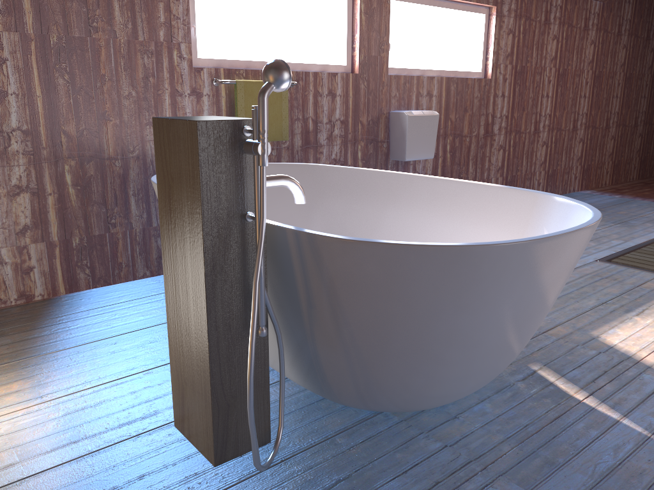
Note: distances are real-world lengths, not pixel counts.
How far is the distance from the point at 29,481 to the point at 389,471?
979mm

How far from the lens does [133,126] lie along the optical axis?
303 cm

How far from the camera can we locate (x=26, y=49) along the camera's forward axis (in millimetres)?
2645

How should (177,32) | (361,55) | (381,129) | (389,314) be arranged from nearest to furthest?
(389,314) < (177,32) < (361,55) < (381,129)

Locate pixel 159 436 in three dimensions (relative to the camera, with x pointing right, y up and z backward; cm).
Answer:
(-51, -59, -174)

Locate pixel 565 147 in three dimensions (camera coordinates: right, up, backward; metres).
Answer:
(2.49, 1.03, -5.92)

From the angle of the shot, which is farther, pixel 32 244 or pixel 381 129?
pixel 381 129

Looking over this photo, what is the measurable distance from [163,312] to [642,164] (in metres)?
6.75

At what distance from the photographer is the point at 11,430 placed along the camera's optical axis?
176cm

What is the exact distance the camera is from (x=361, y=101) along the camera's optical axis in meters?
4.01

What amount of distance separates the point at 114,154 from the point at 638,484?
2.70 metres

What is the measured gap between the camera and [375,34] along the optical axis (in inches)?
156

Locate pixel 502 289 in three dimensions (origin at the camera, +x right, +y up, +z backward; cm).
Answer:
(47, -12, -153)

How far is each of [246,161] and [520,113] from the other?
4.43 m

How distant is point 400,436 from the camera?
1742mm

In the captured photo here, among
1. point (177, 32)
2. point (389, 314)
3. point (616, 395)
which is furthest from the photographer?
point (177, 32)

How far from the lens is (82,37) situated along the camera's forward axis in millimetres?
2784

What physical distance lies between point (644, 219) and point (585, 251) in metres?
1.41

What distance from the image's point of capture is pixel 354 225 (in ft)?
9.56

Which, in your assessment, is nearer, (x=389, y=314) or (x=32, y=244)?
(x=389, y=314)

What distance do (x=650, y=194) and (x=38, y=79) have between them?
5.94m

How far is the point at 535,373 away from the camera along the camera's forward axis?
7.02 feet
